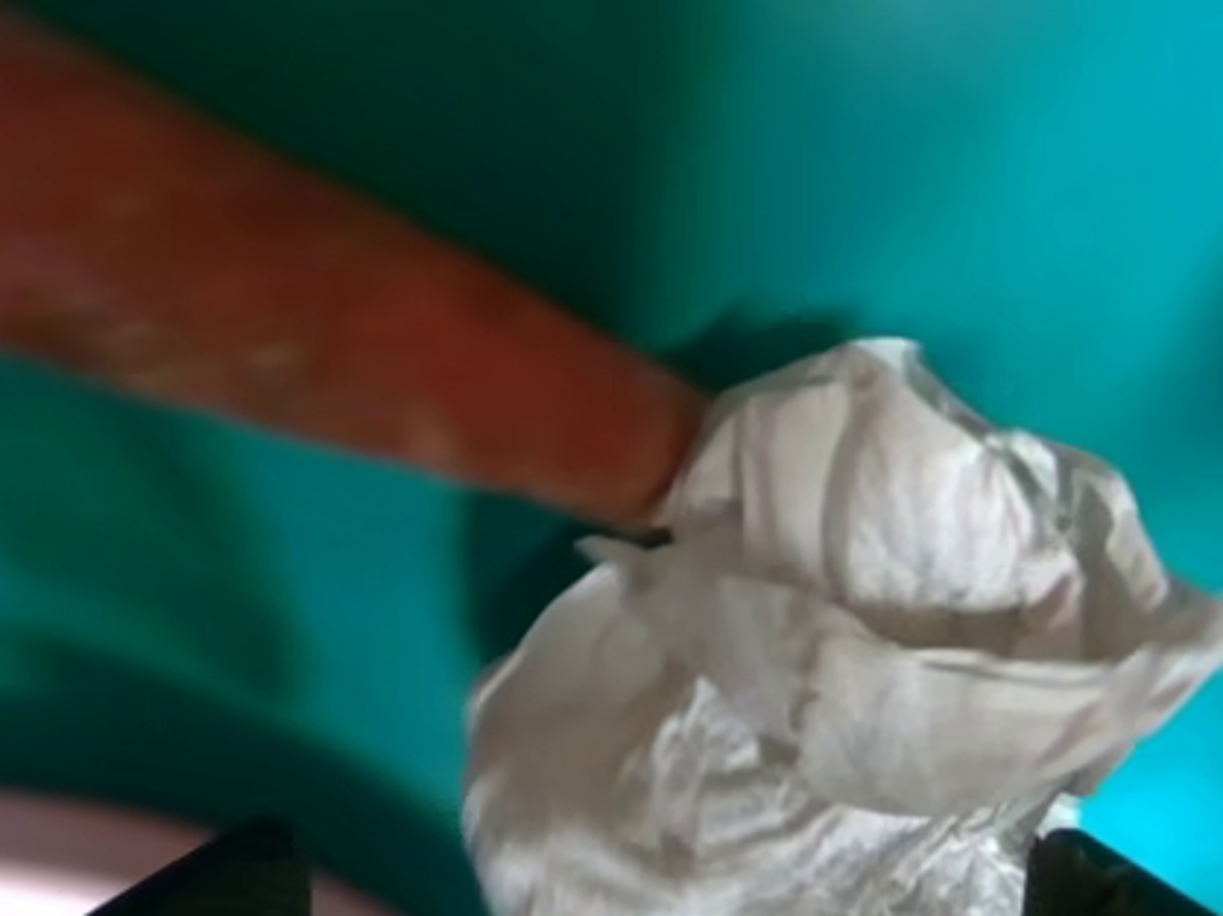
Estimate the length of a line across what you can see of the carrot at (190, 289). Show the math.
Real size ≈ 1.9 cm
Edges: (156, 395), (239, 139)
Size in pixels = √((239 − 156)² + (395 − 139)²) = 269 px
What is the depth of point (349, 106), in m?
0.076
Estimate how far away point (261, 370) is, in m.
0.067
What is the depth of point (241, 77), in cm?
7.4
